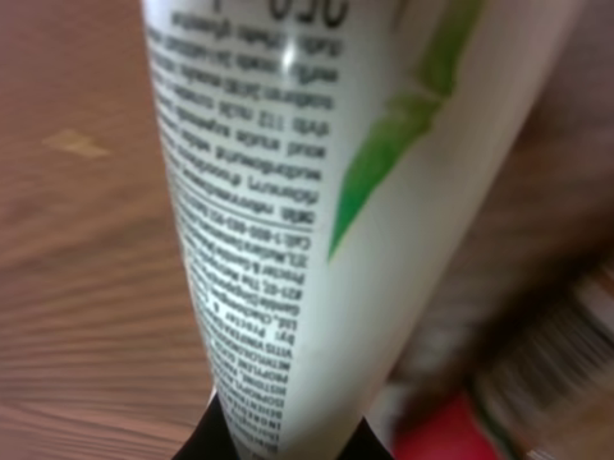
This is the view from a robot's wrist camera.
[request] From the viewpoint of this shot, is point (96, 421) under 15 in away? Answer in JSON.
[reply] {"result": true}
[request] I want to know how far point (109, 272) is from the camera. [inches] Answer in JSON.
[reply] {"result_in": 7.3}
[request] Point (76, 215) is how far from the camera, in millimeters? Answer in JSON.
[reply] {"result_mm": 182}
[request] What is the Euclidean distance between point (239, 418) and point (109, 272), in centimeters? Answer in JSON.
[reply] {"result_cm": 14.6}
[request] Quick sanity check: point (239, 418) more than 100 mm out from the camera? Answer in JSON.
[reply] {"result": false}
